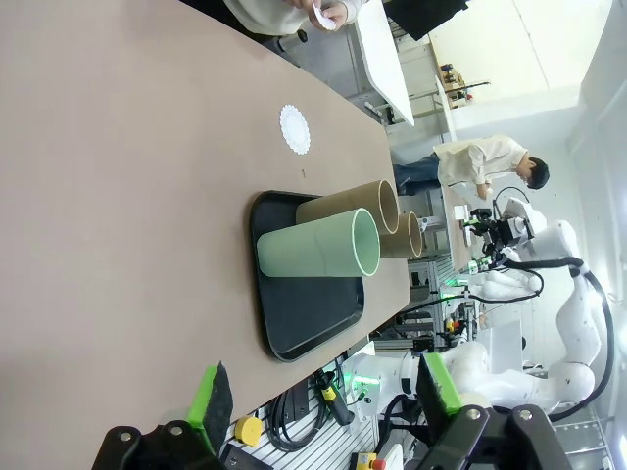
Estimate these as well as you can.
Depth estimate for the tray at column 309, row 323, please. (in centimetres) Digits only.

59.3

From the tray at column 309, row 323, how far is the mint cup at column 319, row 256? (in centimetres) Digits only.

20.1

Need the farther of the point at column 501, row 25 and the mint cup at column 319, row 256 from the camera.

point at column 501, row 25

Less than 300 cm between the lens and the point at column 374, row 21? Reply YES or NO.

YES

